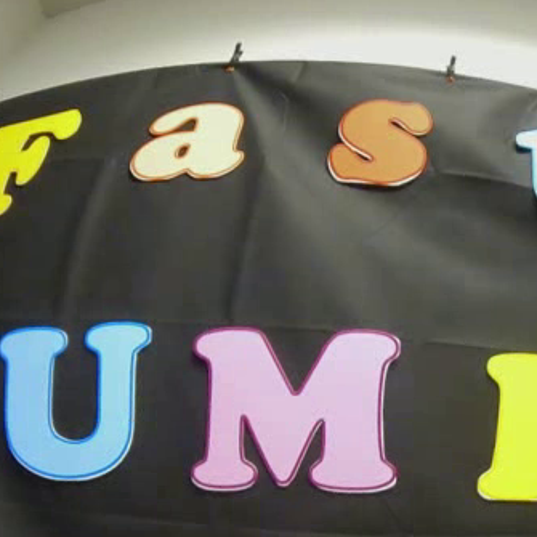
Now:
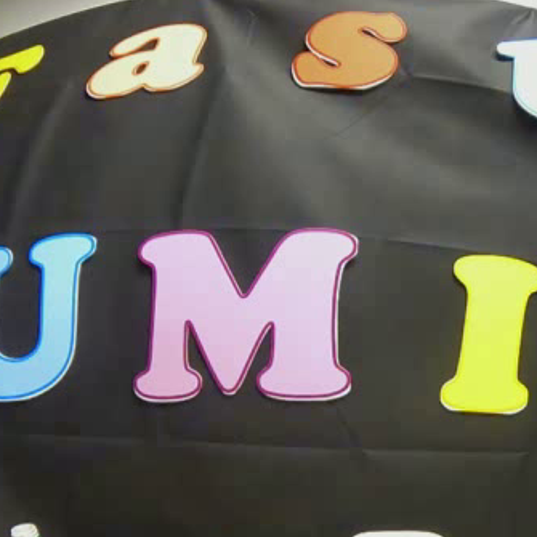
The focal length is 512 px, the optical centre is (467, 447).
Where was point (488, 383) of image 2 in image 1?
[521, 473]
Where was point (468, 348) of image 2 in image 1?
[502, 441]
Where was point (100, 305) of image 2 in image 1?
[157, 395]
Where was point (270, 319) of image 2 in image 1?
[320, 416]
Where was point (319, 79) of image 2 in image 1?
[355, 174]
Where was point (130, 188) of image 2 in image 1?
[182, 279]
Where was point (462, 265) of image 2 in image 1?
[494, 363]
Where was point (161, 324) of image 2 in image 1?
[217, 417]
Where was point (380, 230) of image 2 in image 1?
[419, 330]
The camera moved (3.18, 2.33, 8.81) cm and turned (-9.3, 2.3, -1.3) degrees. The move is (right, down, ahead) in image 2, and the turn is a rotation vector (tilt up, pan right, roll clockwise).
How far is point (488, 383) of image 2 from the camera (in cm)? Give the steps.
Same point in image 1: (521, 473)
Lens distortion: too large to triangulate
Depth ≈ 99.2 cm
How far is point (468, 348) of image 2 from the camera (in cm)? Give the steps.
Same point in image 1: (502, 441)
Lens distortion: too large to triangulate
Depth ≈ 96.7 cm
